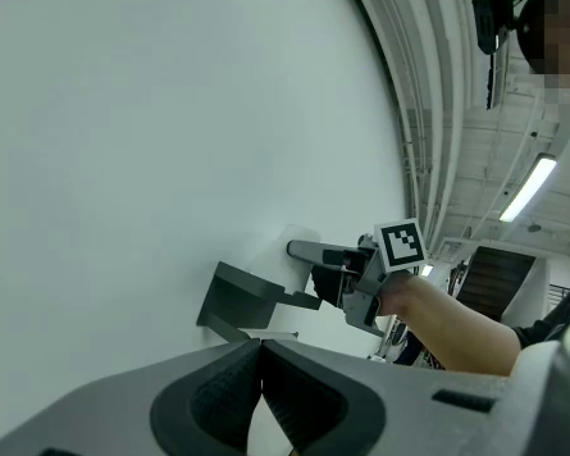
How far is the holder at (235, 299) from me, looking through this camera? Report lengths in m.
About 0.272 m.
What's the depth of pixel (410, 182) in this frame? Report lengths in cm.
Somewhere near 218.5 cm.
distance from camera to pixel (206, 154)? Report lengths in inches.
That's 8.6 in.
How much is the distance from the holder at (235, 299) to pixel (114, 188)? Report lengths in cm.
Looks like 21.6 cm.
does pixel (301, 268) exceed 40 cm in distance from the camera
no
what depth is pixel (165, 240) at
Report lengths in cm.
Looks like 18.7 cm.
